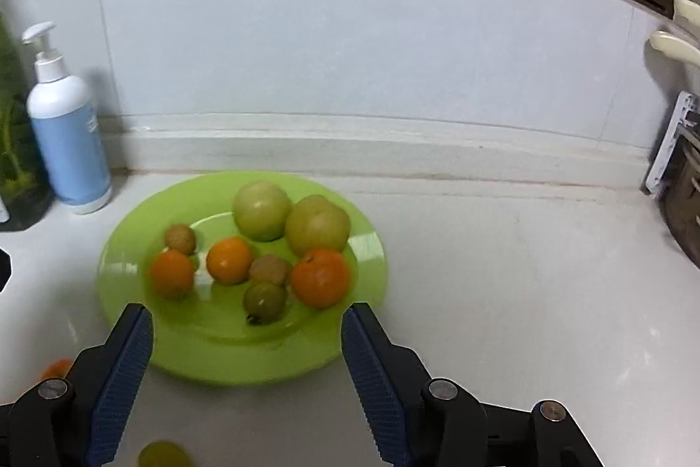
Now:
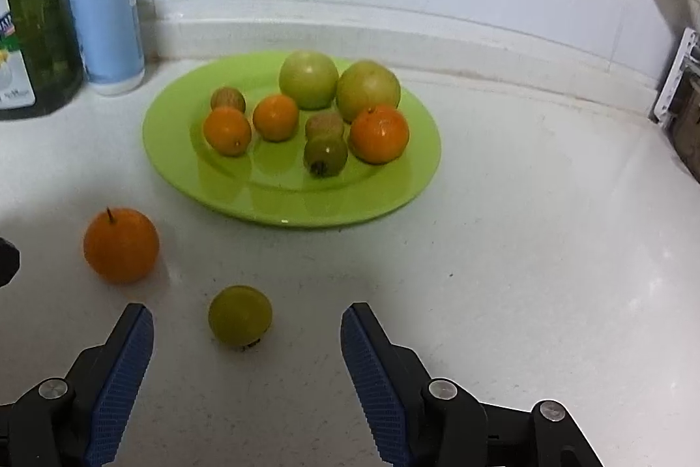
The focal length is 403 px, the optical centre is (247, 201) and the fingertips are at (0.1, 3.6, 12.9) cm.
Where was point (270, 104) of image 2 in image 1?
[219, 250]
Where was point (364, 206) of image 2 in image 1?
[295, 362]
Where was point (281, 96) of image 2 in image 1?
[230, 238]
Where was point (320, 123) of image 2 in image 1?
[262, 271]
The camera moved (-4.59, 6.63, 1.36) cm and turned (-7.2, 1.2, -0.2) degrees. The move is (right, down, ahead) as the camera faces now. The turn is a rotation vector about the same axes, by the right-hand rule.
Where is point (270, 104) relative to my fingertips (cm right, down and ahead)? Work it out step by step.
Same point in image 1: (219, 250)
Lens distortion: small
Corrected for the turn = (219, 250) rotated by (7.2, -1.2, 0.2) degrees = (211, 199)
Parallax in y = 199 - 104 = 95 px
Pixels from centre = 199 - 201 = -2 px
Depth = (focal length * move down - pixels from centre * move ahead) / parallax = (403 * 6.63 - (-2) * 1.36) / 95 = (2671.89 - (-2.72)) / 95 = 2674.61 / 95 = 28.2 cm
Right of the camera ≈ 1.7 cm
Down from the camera ≈ -6.9 cm
Offset = (right, down, depth) - fingertips = (1.7, -6.9, 28.2) - (0.1, 3.6, 12.9) = (1.6, -10.5, 15.3) cm
Between the fingers? no
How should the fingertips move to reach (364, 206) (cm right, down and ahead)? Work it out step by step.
Same point in image 1: (295, 362)
Lens distortion: too large to triangulate
Depth by eye ≈ 23.0 cm
Right of the camera ≈ 6.9 cm
Down from the camera ≈ 0.3 cm
Offset = (right, down, depth) - fingertips = (6.9, 0.3, 23.0) - (0.1, 3.6, 12.9) = (6.8, -3.3, 10.1) cm
Between the fingers? no
